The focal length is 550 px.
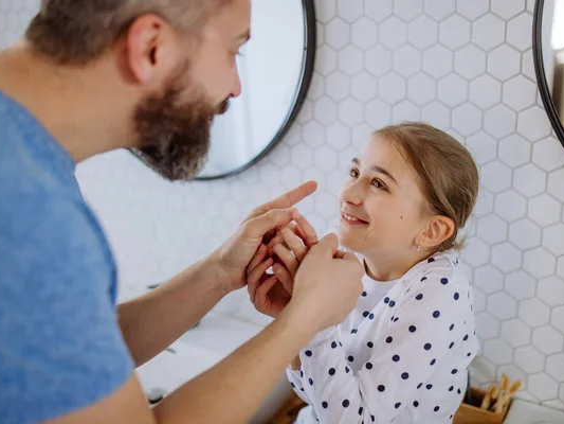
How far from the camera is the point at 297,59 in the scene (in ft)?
4.32

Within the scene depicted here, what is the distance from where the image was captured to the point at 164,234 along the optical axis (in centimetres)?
174

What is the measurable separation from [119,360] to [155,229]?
1.22 meters

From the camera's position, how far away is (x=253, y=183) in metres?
1.52

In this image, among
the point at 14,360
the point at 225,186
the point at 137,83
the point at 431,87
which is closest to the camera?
the point at 14,360

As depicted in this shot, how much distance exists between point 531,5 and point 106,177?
1.34m

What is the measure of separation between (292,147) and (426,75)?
0.39m

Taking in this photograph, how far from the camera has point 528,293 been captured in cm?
118

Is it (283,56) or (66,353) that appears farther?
(283,56)

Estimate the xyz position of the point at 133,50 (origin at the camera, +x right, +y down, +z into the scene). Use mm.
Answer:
(-176, -192, 658)

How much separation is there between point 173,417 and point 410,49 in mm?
904

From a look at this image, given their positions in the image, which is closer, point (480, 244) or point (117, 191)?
point (480, 244)

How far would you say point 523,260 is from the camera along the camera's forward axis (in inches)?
46.1

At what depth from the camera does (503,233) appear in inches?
46.4

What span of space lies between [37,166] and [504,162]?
914 millimetres

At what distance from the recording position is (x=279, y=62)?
1354mm

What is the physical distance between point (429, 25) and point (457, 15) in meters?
0.06

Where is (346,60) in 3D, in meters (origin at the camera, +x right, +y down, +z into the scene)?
(0.15, -0.35, 1.29)

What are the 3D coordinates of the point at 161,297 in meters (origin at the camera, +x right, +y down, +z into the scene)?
(-0.21, 0.15, 0.95)

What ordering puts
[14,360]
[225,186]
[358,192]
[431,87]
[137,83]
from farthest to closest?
[225,186] > [431,87] > [358,192] > [137,83] > [14,360]

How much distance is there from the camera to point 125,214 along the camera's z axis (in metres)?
1.82

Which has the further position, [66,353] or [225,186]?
[225,186]

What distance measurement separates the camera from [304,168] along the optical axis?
1.42 metres
